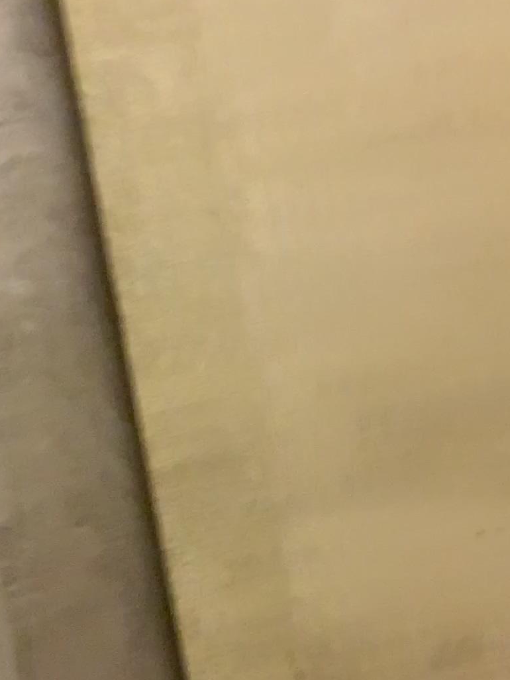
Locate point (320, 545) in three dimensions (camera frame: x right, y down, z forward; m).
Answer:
(0.13, 0.42, 2.17)

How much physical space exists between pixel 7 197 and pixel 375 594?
1143 millimetres

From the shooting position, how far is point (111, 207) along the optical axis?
2047 millimetres

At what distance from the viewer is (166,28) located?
2.05 metres

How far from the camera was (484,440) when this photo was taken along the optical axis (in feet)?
7.24

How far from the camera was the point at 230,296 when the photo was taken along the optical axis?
210 cm

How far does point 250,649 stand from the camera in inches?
84.9

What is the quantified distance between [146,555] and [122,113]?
918 millimetres

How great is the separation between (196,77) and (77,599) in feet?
3.81

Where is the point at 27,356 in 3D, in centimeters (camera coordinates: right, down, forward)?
(-50, 4, 228)

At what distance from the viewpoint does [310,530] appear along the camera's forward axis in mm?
2166

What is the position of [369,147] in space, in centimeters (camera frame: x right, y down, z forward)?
(23, -38, 213)

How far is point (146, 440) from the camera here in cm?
209

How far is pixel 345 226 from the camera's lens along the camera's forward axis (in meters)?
2.13

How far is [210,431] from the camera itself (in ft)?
6.93

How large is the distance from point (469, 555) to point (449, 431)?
27 centimetres
